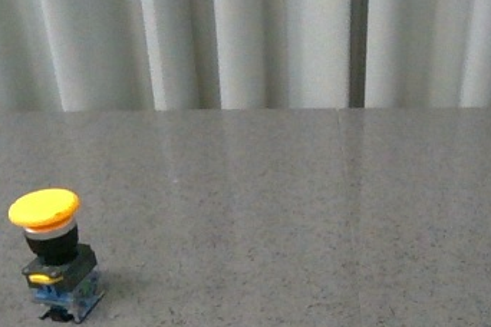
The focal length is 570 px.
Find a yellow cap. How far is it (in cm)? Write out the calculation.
Pixel: (43, 208)
Endpoints: (8, 213), (78, 205)
Size in pixels = √((78 - 8)² + (213 - 205)²) = 70 px
Real size ≈ 3.8 cm
Depth = focal length · real size / size in pixels = 570 · 3.8 / 70 = 30.9 cm
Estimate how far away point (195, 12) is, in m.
0.682
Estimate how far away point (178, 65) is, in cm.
70.0
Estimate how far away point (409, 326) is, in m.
0.349
